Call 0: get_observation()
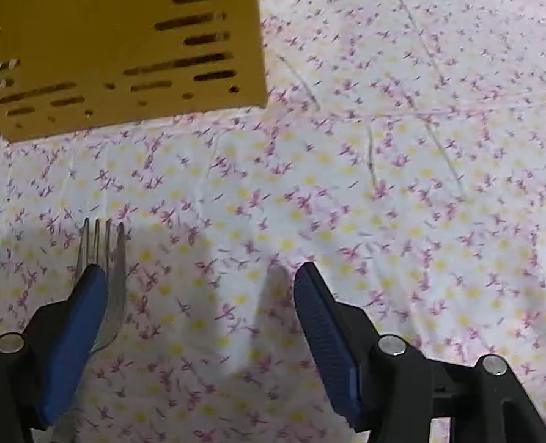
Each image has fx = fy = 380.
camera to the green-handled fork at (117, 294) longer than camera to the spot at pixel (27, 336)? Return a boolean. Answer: True
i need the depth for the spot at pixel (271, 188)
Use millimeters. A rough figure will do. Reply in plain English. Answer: Measured from the camera, the spot at pixel (271, 188) is 157 mm away.
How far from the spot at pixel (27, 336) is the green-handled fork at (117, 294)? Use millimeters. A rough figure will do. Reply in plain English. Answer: The vector from the green-handled fork at (117, 294) to the spot at pixel (27, 336) has a length of 63 mm.
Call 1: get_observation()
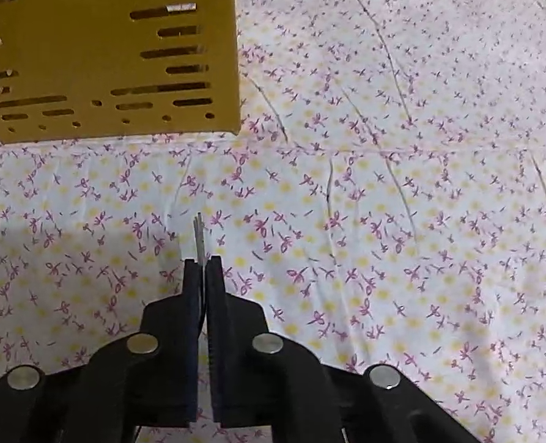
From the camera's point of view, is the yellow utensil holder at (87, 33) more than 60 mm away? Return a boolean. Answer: True
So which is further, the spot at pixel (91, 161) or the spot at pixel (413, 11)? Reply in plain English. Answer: Between the spot at pixel (91, 161) and the spot at pixel (413, 11), the greater distance from the camera belongs to the spot at pixel (413, 11).
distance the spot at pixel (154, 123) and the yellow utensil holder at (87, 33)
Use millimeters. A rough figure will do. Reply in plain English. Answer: The real-world distance between the spot at pixel (154, 123) and the yellow utensil holder at (87, 33) is approximately 62 mm.
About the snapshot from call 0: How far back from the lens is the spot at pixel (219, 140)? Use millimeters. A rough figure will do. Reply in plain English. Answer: The estimated depth of the spot at pixel (219, 140) from the camera is 169 mm.
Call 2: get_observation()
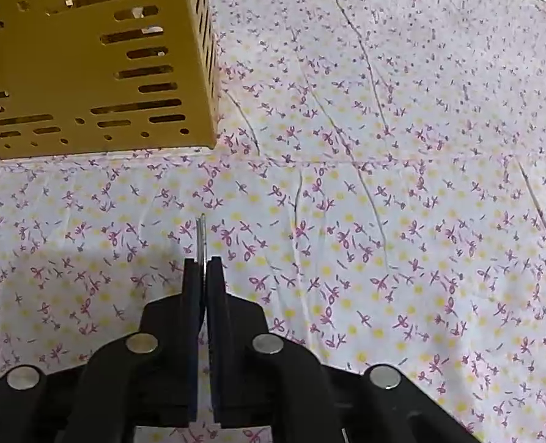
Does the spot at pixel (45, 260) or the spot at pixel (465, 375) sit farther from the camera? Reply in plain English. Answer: Of the spot at pixel (45, 260) and the spot at pixel (465, 375), the more distant from the viewpoint is the spot at pixel (45, 260).
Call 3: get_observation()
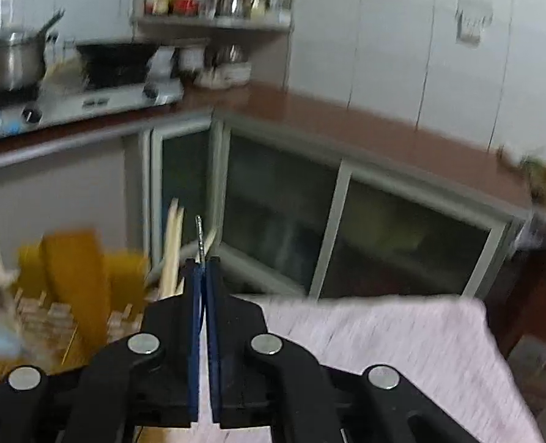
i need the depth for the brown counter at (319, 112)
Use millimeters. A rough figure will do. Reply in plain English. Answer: From where the picture was taken, the brown counter at (319, 112) is about 1420 mm away.
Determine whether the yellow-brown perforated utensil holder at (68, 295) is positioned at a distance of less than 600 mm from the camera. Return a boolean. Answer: True
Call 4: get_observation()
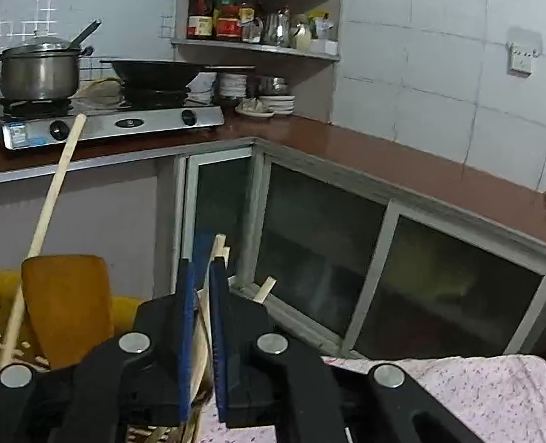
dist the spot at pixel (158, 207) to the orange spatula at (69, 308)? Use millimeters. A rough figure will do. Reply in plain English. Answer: As the crow flies, the spot at pixel (158, 207) to the orange spatula at (69, 308) is 1023 mm.
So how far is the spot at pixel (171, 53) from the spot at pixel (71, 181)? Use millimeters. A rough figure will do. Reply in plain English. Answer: The spot at pixel (171, 53) and the spot at pixel (71, 181) are 924 mm apart.
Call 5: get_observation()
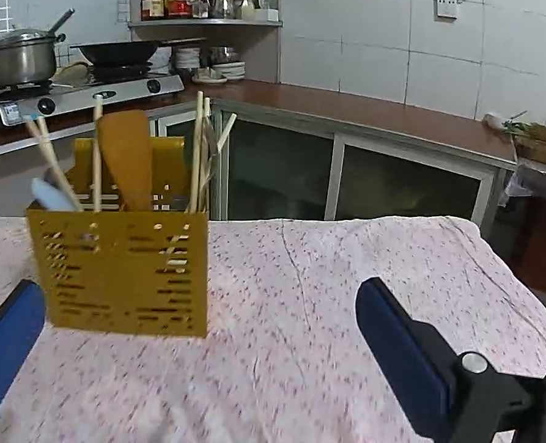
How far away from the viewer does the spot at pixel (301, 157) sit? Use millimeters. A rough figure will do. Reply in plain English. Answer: The estimated depth of the spot at pixel (301, 157) from the camera is 1320 mm.
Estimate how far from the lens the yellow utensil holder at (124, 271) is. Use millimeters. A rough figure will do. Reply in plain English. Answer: Looking through the camera, the yellow utensil holder at (124, 271) is about 294 mm away.
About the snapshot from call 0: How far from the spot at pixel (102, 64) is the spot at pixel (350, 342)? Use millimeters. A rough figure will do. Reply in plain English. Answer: The straight-line distance between the spot at pixel (350, 342) and the spot at pixel (102, 64) is 144 mm.
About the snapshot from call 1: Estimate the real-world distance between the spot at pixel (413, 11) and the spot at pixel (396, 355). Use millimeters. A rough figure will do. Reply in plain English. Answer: The vector from the spot at pixel (413, 11) to the spot at pixel (396, 355) has a length of 255 mm.
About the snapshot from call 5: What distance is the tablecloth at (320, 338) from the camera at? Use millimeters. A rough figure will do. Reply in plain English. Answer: The tablecloth at (320, 338) has a depth from the camera of 345 mm.
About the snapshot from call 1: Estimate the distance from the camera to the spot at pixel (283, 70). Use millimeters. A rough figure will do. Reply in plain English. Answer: The distance between the camera and the spot at pixel (283, 70) comes out to 217 mm.
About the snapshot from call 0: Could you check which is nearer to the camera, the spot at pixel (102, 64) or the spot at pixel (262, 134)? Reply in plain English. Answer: Measured from the camera, the closer of the spot at pixel (102, 64) and the spot at pixel (262, 134) is the spot at pixel (102, 64).
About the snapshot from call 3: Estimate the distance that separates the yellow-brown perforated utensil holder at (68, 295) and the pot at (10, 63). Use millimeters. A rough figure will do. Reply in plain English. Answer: Measured point to point, the yellow-brown perforated utensil holder at (68, 295) and the pot at (10, 63) are 923 mm apart.
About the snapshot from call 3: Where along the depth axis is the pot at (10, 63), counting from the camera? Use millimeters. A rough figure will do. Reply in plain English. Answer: The distance from the camera to the pot at (10, 63) is 789 mm.
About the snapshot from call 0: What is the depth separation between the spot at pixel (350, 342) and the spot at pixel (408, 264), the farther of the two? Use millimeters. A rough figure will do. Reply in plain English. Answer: The front-to-back separation from the spot at pixel (350, 342) back to the spot at pixel (408, 264) is 54 mm.
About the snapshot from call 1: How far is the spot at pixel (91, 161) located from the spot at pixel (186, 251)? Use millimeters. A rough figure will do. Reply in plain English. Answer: The vector from the spot at pixel (91, 161) to the spot at pixel (186, 251) has a length of 74 mm.
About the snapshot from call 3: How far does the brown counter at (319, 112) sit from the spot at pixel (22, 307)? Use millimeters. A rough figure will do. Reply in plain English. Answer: The spot at pixel (22, 307) and the brown counter at (319, 112) sit about 1317 mm from each other.
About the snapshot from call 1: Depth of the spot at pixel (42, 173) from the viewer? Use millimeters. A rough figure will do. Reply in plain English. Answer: The depth of the spot at pixel (42, 173) is 175 mm.
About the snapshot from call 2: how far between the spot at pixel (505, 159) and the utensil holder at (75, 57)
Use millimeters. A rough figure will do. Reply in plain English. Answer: The distance of the spot at pixel (505, 159) from the utensil holder at (75, 57) is about 241 mm.
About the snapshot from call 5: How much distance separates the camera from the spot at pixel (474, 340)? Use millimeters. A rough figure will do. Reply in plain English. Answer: The distance between the camera and the spot at pixel (474, 340) comes out to 340 mm.
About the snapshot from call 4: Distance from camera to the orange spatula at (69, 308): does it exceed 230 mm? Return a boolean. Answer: False
